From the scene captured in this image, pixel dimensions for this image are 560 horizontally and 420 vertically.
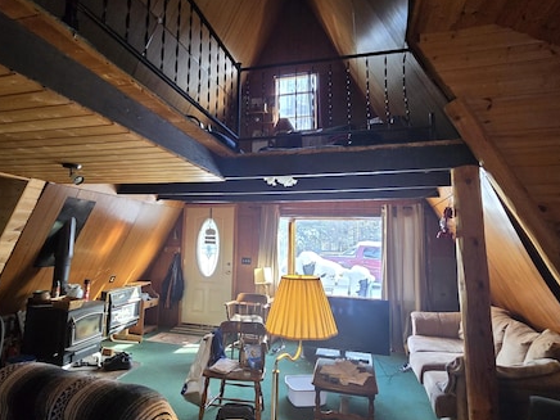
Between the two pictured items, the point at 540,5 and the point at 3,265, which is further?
the point at 3,265

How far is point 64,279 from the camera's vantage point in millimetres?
3960

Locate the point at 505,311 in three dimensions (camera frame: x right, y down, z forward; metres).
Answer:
(2.74, 1.24, 4.36)

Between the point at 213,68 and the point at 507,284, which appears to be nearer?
the point at 507,284

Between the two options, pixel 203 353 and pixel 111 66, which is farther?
pixel 203 353

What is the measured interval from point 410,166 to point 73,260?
4.44m

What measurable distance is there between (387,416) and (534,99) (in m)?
2.92

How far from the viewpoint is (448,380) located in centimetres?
272

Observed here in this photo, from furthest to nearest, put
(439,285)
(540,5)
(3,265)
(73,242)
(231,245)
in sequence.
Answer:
(231,245) → (439,285) → (73,242) → (3,265) → (540,5)

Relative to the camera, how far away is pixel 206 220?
21.5 feet

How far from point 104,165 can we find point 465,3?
268cm

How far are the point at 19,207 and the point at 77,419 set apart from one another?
293 centimetres

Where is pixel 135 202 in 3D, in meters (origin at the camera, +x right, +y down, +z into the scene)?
(-2.17, -0.12, 4.95)

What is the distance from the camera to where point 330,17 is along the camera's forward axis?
5354mm

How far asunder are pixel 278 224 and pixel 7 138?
14.8ft

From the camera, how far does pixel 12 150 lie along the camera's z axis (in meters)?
2.26

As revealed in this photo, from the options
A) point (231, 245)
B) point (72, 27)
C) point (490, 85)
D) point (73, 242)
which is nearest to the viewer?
point (72, 27)

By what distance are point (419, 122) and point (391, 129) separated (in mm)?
1255

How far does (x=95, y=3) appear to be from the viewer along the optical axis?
299cm

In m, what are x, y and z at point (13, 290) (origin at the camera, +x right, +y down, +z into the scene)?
(-3.28, 0.99, 3.99)

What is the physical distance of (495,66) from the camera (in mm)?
2027

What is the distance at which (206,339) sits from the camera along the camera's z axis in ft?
10.3

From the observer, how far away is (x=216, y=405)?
3.20 metres
